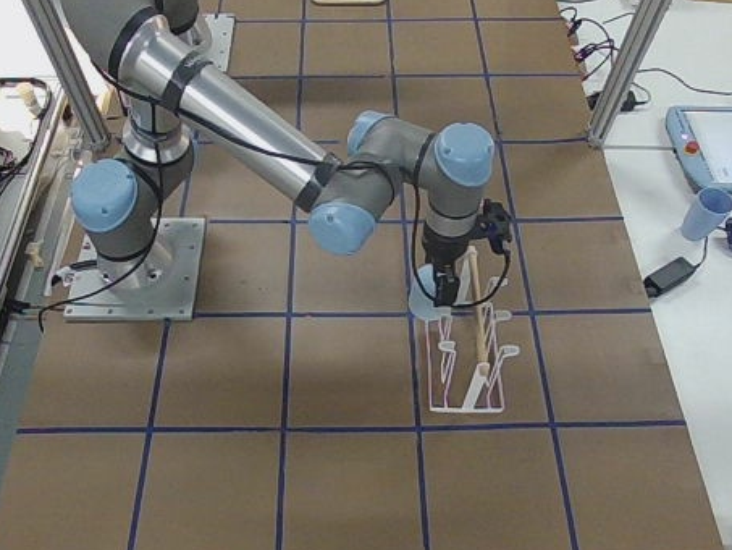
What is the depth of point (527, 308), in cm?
118.4
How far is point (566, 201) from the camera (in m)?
1.326
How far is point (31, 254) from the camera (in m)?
2.255
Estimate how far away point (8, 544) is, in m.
0.968
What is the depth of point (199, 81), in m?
0.700
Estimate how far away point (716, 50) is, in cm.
171.1
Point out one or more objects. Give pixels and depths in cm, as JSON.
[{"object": "blue cup on desk", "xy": [710, 206], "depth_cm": 131.2}, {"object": "aluminium frame post", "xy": [658, 0], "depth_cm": 110.2}]
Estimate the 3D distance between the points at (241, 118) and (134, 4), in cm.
17.0
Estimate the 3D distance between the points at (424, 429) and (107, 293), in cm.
67.3
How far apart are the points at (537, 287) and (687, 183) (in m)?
0.551
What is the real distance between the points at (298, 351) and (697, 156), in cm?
109.7
